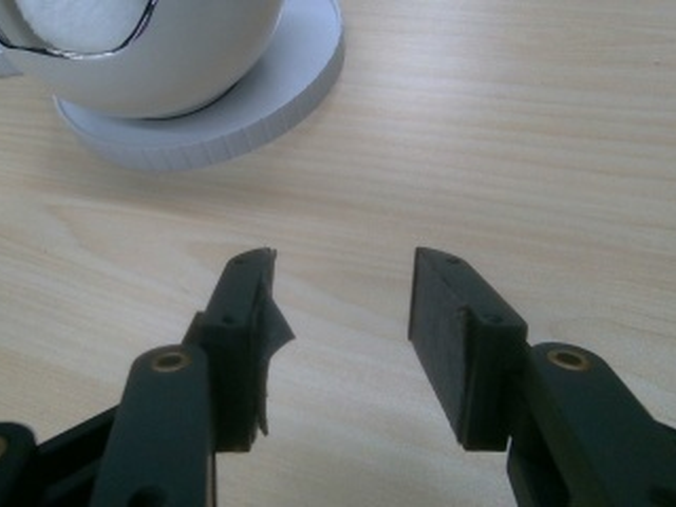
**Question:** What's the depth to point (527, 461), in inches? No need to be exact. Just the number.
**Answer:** 3

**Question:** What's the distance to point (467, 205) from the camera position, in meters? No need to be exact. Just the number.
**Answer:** 0.20

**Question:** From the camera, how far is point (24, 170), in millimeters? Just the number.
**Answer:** 236

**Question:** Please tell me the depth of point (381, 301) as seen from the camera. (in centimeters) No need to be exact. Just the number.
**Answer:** 18

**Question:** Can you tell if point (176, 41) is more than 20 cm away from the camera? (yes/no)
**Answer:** no

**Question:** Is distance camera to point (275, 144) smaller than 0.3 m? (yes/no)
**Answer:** yes

